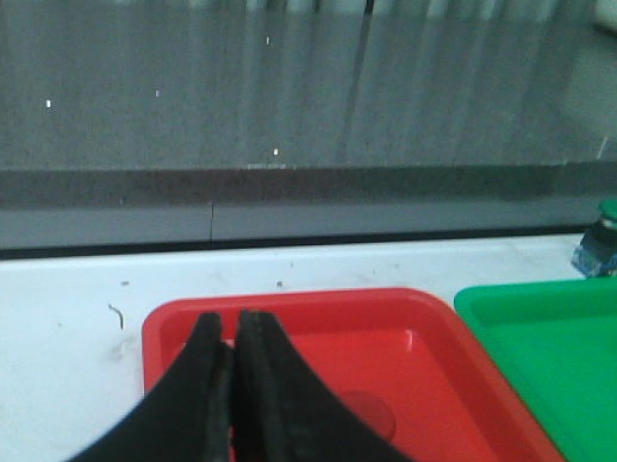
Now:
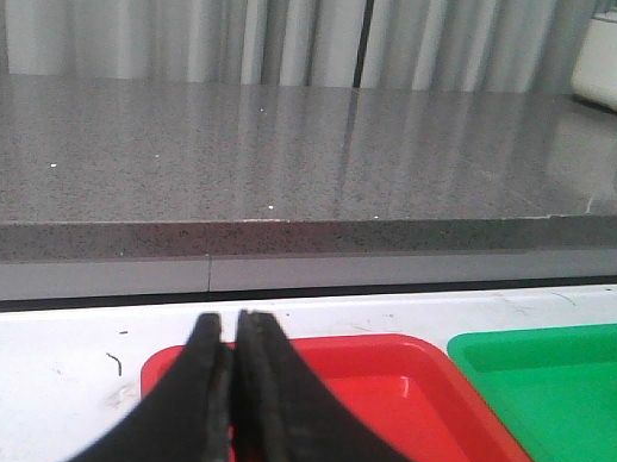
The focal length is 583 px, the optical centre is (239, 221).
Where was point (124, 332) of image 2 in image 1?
[125, 283]
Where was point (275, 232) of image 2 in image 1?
[281, 180]
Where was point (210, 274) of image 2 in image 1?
[212, 223]
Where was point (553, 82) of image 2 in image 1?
[576, 8]
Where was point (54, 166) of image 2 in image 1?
[49, 104]
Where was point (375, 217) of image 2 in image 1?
[385, 162]
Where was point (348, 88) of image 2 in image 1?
[359, 15]
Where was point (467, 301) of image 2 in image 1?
[475, 249]
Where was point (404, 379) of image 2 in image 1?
[408, 333]
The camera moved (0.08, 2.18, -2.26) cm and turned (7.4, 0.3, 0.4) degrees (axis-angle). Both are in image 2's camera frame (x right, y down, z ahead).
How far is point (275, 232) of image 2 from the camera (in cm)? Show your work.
Same point in image 1: (281, 180)
Lens distortion: small
Corrected for the turn = (281, 180) rotated by (-7.4, -0.3, -0.4) degrees = (278, 255)
Shift in y = 255 − 232 = 23 px
Pixels from centre = 255 − 221 = 34 px
Depth = (focal length × move down − pixels from centre × move ahead) ÷ shift = (583 × 2.18 − 34 × (-2.26)) ÷ 23 = (1270.94 − (-76.84)) ÷ 23 = 1347.78 ÷ 23 = 58.6 cm
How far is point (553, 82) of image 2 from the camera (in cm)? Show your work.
Same point in image 1: (576, 8)
Lens distortion: small
Corrected for the turn = (576, 8) rotated by (-7.4, -0.3, -0.4) degrees = (558, 88)
Shift in y = 88 − 82 = 6 px, too small to triangulate
Depth by eye ≈ 135.3 cm
